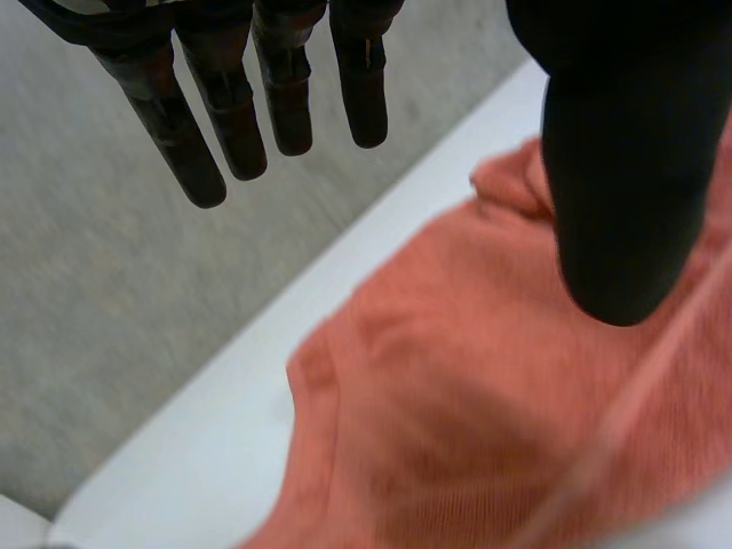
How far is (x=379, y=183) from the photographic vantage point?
2.372ft

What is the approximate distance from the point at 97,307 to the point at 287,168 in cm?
31.6

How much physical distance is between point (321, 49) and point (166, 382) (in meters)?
0.529

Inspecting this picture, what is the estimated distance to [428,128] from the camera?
745 millimetres

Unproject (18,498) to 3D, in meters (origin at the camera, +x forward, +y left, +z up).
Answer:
(0.572, 0.447, -0.282)

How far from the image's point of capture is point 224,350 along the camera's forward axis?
651mm

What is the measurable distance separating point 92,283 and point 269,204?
9.99 inches

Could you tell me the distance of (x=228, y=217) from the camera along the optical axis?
2.079ft

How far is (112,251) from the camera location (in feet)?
1.894

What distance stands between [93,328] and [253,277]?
0.217m

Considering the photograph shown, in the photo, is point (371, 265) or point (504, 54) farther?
point (504, 54)

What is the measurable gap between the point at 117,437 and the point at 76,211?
311 millimetres

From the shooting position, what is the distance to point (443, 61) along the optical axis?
2.419ft

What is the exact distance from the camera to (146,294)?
604 millimetres

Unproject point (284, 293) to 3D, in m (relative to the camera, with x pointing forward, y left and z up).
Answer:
(0.674, 0.124, -0.023)

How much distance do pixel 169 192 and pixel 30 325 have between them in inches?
9.28

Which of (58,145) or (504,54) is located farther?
(504,54)

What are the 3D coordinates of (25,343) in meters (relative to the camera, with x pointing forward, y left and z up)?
(0.552, 0.423, -0.081)

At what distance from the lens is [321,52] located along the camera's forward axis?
651 millimetres

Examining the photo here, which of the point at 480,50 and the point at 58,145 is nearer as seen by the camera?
the point at 58,145

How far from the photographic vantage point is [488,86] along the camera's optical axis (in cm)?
78.2
